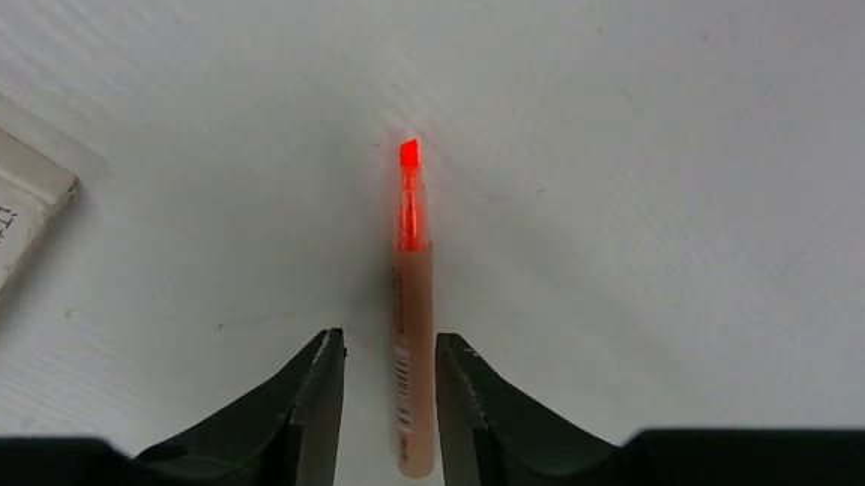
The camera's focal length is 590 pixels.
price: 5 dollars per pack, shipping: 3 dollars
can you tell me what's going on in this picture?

a black two-jawed gripper is positioned around an orange highlighter-style marker on a whitish surface, with the corner of a pale box-like object at the left edge.

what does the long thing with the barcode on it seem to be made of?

plastic

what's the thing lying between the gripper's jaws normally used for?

marking or highlighting text

What forward advance puts the fingertips level with the orange marker at [415, 339]?

0.007 m

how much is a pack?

a pack costs 5 dollars.

